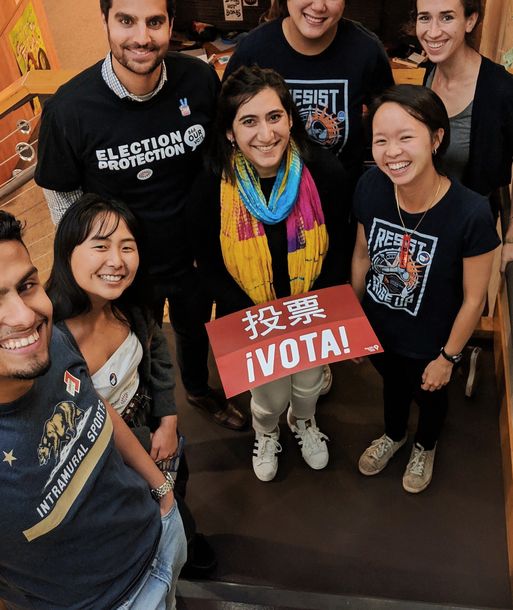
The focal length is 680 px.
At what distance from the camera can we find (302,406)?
2693 mm

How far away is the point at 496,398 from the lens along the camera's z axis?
10.1 feet

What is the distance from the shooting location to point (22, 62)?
18.4 ft

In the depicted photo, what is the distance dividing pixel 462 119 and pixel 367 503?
1.50 m

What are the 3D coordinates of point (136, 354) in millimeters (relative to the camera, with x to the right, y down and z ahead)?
(-335, 137, 1888)

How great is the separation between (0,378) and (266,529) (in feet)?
5.82

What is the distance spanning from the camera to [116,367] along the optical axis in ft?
5.94

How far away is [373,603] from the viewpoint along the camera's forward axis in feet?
7.82

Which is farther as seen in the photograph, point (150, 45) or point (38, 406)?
point (150, 45)

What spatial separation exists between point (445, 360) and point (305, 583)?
1.01 meters

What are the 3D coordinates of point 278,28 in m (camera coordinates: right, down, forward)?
(0.07, -0.89, 2.28)

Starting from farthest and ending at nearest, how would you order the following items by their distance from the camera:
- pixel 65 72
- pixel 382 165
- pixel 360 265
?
pixel 65 72 → pixel 360 265 → pixel 382 165

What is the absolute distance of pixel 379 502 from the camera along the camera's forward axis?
275cm

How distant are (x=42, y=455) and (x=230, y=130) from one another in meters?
1.20

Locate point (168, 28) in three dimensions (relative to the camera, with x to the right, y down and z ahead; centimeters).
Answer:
(-27, -84, 213)

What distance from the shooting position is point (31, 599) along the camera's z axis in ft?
4.43

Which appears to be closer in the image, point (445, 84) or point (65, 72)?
point (445, 84)

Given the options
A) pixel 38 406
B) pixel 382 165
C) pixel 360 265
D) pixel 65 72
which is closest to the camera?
pixel 38 406

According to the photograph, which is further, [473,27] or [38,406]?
[473,27]

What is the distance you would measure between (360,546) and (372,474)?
0.32m

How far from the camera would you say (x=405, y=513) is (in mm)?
2703

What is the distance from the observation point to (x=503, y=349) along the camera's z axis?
311 centimetres

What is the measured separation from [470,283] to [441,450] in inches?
43.4
